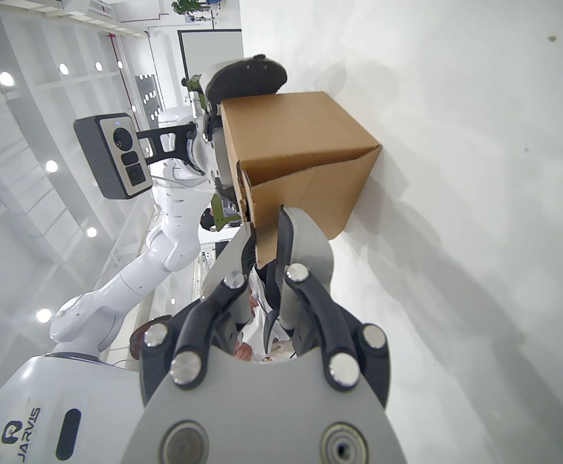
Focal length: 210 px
How far back is the point at (x=113, y=393) relative to the point at (x=293, y=217), as seen by the camera?
[1] 22.2 centimeters
[2] 10.2 centimeters
1
Which of the point at (x=187, y=321) and the carton @ (x=299, y=145) is at the greater distance from the camera?
[1] the point at (x=187, y=321)
[2] the carton @ (x=299, y=145)
2
Guess how far the point at (x=109, y=148) is from the lens.
[1] 16.4 centimeters
[2] 25.6 centimeters
[3] 40.1 centimeters
1
Depth to the point at (x=239, y=246), please.
[1] 1.9 centimeters
[2] 10.4 centimeters
[3] 6.0 centimeters
[4] 3.4 centimeters
2
I'd like to know the distance between the carton @ (x=299, y=145) and the point at (x=108, y=275).
[1] 272.7 centimeters
[2] 129.4 centimeters
[3] 61.4 centimeters
[4] 574.9 centimeters
4
